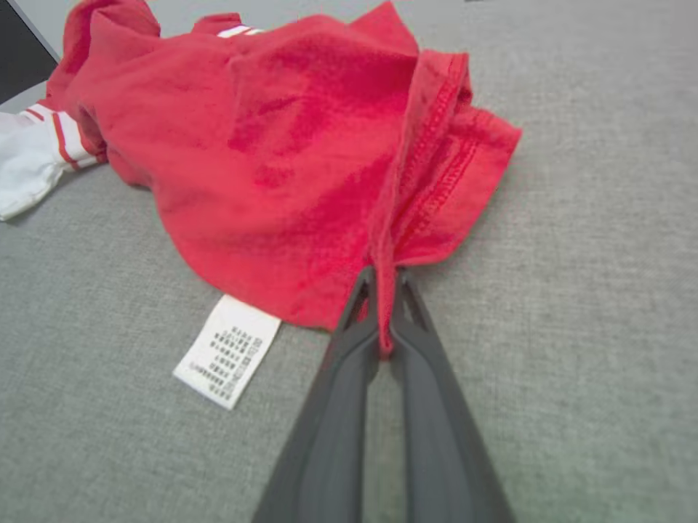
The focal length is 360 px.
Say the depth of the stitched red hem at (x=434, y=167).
around 12.1cm

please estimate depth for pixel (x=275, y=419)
around 10.3cm

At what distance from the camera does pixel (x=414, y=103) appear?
around 11.6cm

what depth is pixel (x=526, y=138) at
around 13.9cm

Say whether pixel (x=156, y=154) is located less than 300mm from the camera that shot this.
yes

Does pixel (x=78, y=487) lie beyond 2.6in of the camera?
yes

